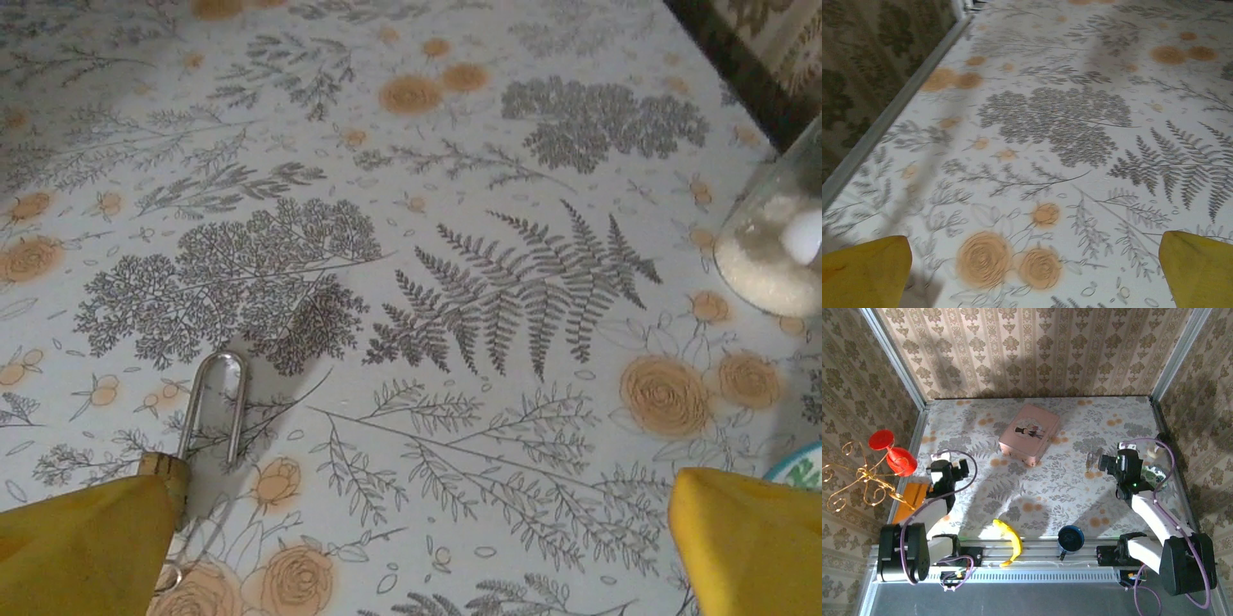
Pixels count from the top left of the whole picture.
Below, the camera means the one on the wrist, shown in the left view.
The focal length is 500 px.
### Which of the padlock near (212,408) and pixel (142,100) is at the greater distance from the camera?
The more distant is pixel (142,100).

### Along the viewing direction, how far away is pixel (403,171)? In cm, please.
Pixel (403,171) sits about 29.7cm away.

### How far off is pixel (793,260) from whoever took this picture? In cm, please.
That's 23.1cm.

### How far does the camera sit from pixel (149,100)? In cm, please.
I'd say 32.8cm.

